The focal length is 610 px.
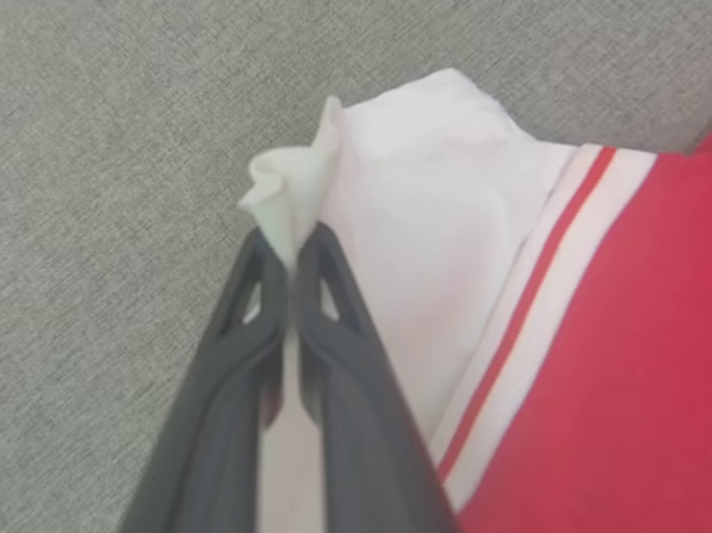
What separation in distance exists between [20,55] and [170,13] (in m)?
0.058

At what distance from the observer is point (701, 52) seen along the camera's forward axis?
0.633ft

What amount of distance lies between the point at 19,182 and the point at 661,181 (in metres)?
0.205

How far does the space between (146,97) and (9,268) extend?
72 mm

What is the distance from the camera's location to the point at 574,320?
180mm

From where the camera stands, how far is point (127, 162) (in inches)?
7.62

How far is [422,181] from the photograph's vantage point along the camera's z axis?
7.73 inches

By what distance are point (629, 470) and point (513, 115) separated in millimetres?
107

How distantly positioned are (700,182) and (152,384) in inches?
6.88

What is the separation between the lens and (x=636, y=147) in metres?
0.189

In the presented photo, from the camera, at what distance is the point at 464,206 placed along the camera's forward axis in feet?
0.640

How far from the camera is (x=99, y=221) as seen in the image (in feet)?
0.625

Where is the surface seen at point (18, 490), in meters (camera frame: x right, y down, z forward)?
(-0.100, 0.066, 0.180)

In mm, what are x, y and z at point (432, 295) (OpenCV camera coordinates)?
(23, 8, 190)

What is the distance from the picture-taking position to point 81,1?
0.208 m

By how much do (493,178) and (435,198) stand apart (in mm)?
20

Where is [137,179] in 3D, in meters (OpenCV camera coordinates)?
(-0.071, -0.028, 0.192)

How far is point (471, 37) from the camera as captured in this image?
195 mm
